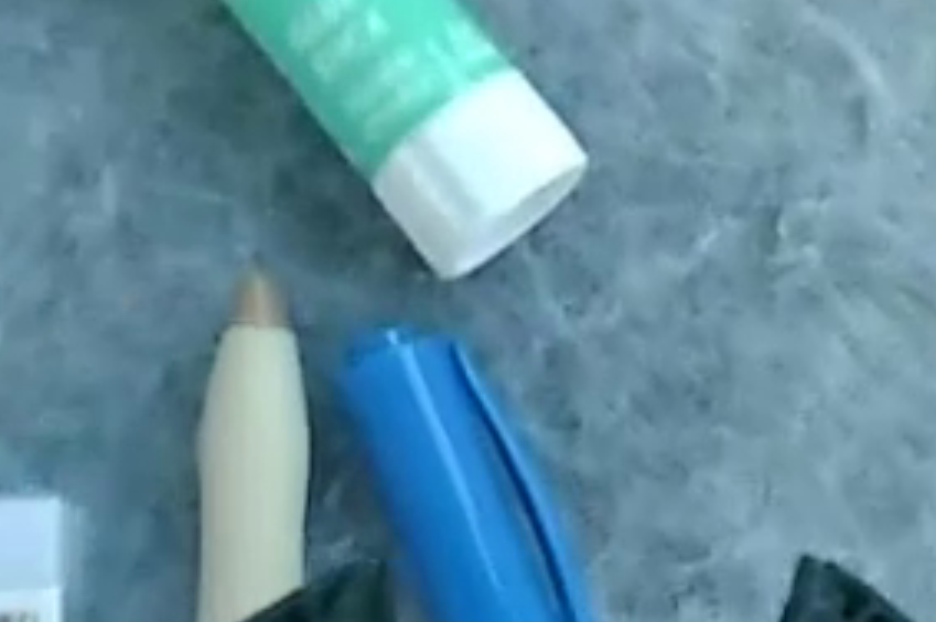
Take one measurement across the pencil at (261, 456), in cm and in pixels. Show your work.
True span ≈ 1.1 cm
Edges: (200, 456), (309, 456)
Span in the image = 309 − 200 = 109 px
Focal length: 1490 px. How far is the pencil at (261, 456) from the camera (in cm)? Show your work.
Depth = focal length × true span ÷ span in the image = 1490 × 1.1 ÷ 109 = 15.0 cm
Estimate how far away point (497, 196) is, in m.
0.15
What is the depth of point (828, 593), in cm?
12.1
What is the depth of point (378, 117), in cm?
15.5
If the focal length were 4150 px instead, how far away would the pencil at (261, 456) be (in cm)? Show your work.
Depth = focal length × true span ÷ span in the image = 4150 × 1.1 ÷ 109 = 41.9 cm
